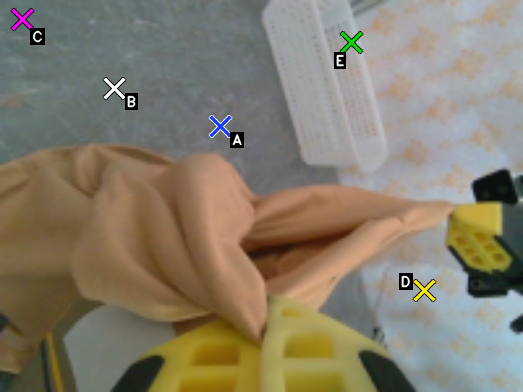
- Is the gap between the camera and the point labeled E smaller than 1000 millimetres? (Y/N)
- Y.
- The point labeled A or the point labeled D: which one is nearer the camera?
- Pretty sure it's the point labeled A.
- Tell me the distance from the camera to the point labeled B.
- 279 millimetres from the camera.
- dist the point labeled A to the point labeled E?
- I get 438 millimetres.
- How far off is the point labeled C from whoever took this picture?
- I'd say 227 millimetres.
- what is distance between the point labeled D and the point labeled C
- Estimated: 792 millimetres.
